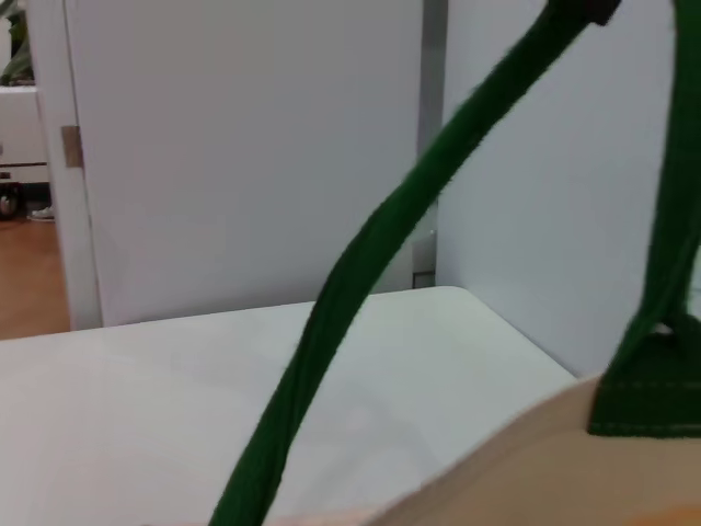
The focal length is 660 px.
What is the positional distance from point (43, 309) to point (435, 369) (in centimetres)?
200.0

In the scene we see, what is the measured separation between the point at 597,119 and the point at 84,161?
0.511 metres

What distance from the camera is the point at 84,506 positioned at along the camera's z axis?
1.480 ft

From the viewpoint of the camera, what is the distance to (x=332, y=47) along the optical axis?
0.750 m

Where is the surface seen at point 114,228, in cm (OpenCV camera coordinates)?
(-26.8, -4.0, 73.4)

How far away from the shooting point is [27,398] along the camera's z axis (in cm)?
58.1

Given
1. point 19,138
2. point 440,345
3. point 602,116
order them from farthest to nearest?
point 19,138, point 440,345, point 602,116

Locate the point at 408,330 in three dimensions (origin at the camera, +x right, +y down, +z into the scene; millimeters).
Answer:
(53, 70, 703)

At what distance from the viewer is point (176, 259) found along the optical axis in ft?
2.514

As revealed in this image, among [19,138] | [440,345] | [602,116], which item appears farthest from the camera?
[19,138]

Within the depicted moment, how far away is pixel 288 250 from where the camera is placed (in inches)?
31.87

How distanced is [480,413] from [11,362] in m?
0.443

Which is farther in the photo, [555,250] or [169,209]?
[169,209]

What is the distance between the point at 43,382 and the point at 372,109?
0.459 meters

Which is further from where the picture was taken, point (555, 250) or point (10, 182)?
point (10, 182)

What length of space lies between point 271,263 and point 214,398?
0.258 meters

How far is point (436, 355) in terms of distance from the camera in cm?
64.9

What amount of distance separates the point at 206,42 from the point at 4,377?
0.387 m

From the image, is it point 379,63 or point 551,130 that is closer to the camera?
point 551,130

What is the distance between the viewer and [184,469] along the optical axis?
48.7 cm

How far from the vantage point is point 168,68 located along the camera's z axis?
0.701 meters

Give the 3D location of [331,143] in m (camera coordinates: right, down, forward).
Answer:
(-0.031, -0.144, 0.785)

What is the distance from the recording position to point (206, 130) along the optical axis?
28.87 inches
